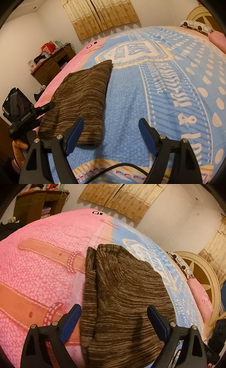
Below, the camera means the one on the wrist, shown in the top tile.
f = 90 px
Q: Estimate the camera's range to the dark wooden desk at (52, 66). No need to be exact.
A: 132 centimeters
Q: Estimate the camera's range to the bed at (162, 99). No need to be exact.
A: 14 centimeters
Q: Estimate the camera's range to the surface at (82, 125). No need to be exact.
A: 10 centimeters
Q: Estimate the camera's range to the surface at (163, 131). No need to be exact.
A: 10 centimeters
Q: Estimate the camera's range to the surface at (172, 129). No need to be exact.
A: 10 centimeters
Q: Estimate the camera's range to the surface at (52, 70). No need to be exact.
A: 132 centimeters
